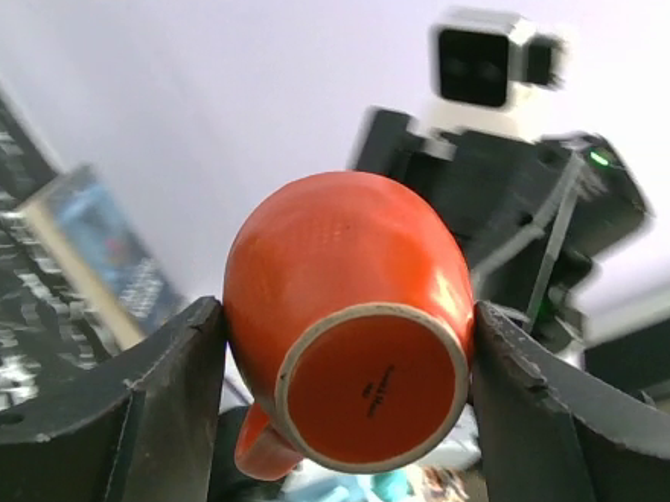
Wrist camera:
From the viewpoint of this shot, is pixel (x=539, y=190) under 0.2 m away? No
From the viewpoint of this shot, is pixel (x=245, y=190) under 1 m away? Yes
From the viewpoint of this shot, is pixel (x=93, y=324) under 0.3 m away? No
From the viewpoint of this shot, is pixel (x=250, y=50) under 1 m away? Yes
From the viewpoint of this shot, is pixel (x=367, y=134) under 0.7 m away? Yes
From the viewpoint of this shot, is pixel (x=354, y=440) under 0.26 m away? Yes
